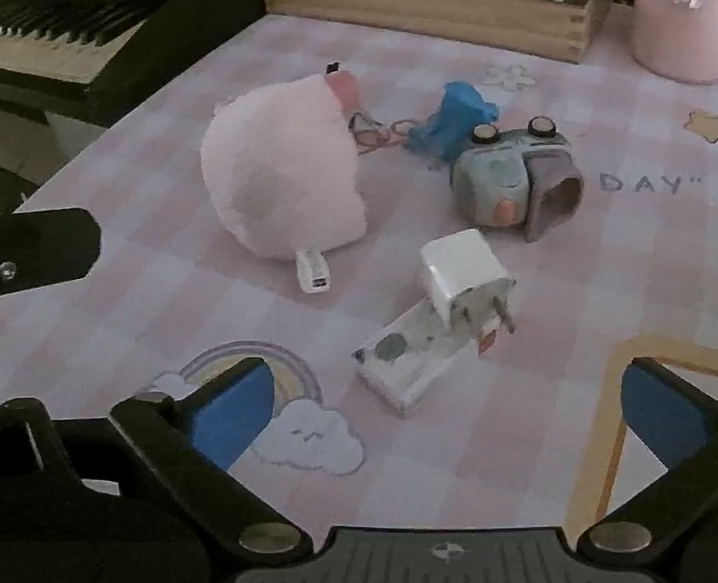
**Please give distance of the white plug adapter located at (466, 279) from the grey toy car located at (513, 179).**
Approx. 0.070 metres

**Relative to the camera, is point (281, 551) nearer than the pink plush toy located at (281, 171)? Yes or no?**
Yes

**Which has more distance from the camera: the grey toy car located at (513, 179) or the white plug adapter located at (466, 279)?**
The grey toy car

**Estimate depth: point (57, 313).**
Approx. 0.286 metres

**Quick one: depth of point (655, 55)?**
Approx. 0.362 metres

